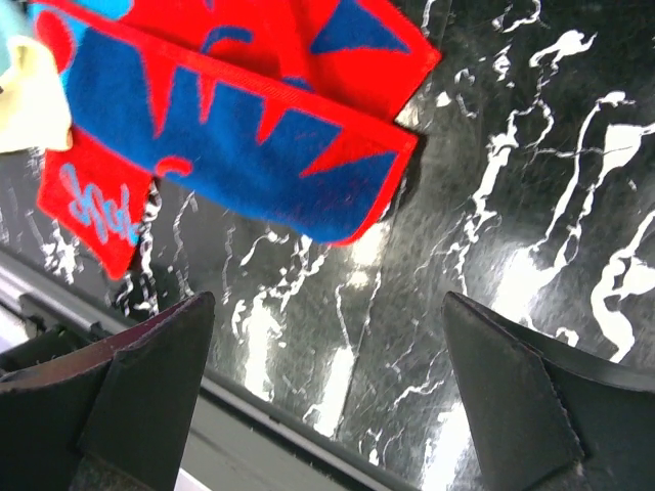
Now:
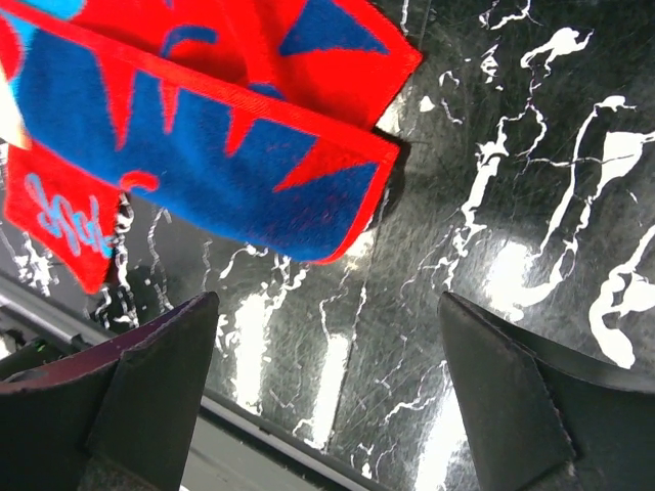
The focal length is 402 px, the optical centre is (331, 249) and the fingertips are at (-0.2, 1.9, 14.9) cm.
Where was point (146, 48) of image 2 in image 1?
[187, 46]
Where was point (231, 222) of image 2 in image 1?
[260, 203]
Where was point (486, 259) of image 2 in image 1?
[495, 244]
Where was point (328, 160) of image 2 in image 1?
[351, 149]
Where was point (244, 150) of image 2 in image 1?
[274, 138]
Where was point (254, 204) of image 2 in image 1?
[281, 186]
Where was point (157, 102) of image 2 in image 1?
[194, 95]
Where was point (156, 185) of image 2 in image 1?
[189, 170]
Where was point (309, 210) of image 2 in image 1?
[333, 193]
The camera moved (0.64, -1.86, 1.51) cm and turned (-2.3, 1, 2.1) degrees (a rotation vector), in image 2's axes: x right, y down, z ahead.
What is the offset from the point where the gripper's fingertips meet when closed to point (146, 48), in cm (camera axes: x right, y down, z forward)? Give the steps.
Same point in image 1: (187, 46)
Lens distortion: small
Without the rotation = (187, 46) rotated by (2.3, -1, -2.1) degrees = (168, 30)
Parallax in x = 168 - 146 = 22 px
Pixels from centre = 168 - 331 = -163 px
Depth = (focal length · move right - pixels from centre · move ahead) / parallax = (402 · 0.64 - (-163) · 1.51) / 22 = (257.28 - (-246.13)) / 22 = 503.41 / 22 = 22.9 cm
Right of the camera ≈ -10.7 cm
Down from the camera ≈ -11.6 cm
From the fingertips = (right, down, depth) - fingertips = (-10.7, -11.6, 22.9) - (-0.2, 1.9, 14.9) = (-10.5, -13.5, 8.0) cm
Is that point where the fingertips would close? no
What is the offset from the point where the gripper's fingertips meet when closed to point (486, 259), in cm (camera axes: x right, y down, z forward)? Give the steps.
Same point in image 1: (495, 244)
Lens distortion: small
Without the rotation = (495, 244) rotated by (2.3, -1, -2.1) degrees = (487, 222)
Parallax in y = 222 - 259 = -37 px
Pixels from centre = 222 - 249 = -27 px
Depth = (focal length · move down - pixels from centre · move ahead) / parallax = (402 · (-1.86) - (-27) · 1.51) / (-37) = (-747.72 - (-40.77)) / (-37) = -706.95 / (-37) = 19.1 cm
Right of the camera = (x - centre x) · depth / focal length = (486 - 331) · 19.1 / 402 = 7.4 cm
Down from the camera = (y - centre y) · depth / focal length = (259 - 249) · 19.1 / 402 = 0.5 cm
From the fingertips = (right, down, depth) - fingertips = (7.4, 0.5, 19.1) - (-0.2, 1.9, 14.9) = (7.6, -1.4, 4.2) cm
Is that point where the fingertips would close? no
